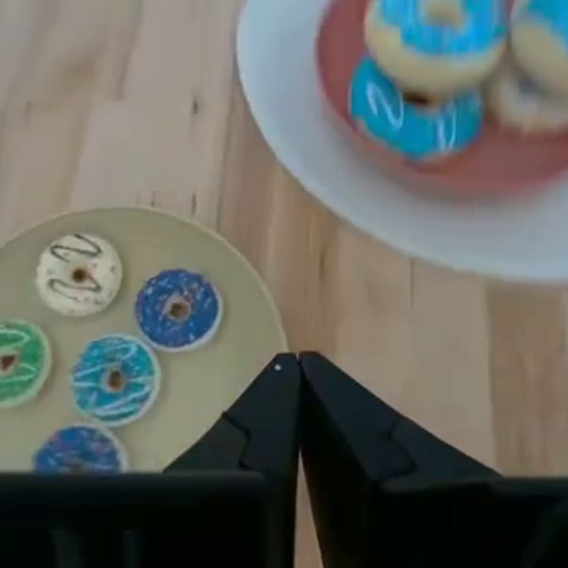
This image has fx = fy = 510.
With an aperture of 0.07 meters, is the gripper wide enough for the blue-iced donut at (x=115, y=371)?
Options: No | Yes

Yes

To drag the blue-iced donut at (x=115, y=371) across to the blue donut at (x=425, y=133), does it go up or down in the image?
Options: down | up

up

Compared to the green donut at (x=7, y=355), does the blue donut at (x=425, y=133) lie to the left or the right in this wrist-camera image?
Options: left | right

right

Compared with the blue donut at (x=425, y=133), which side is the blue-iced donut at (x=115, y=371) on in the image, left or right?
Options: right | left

left

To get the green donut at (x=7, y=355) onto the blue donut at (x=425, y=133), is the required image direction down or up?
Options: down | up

up

